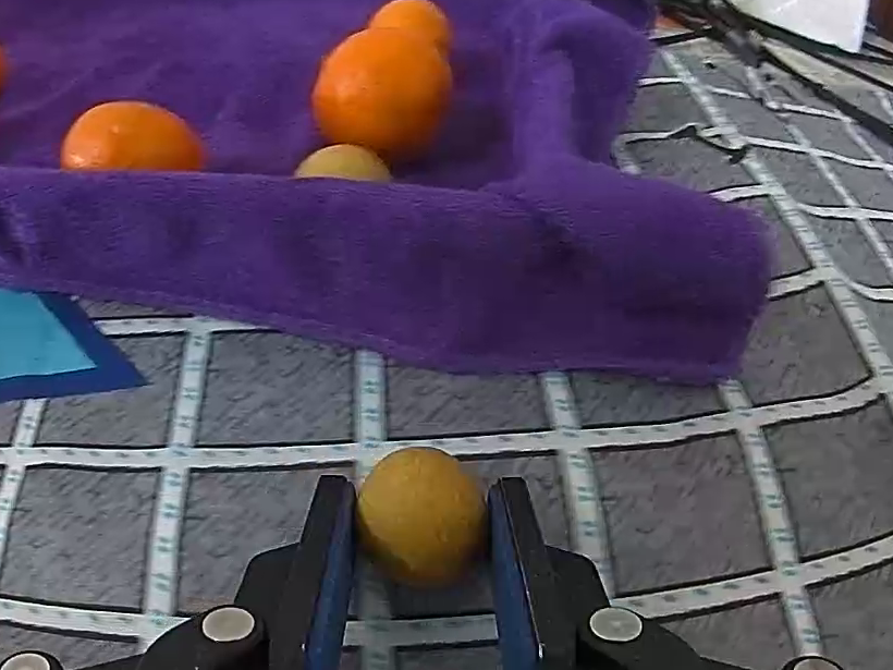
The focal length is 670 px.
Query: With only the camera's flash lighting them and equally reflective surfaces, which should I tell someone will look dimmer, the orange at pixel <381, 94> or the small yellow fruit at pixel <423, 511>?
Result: the orange
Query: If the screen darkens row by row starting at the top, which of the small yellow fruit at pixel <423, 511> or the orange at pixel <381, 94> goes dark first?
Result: the orange
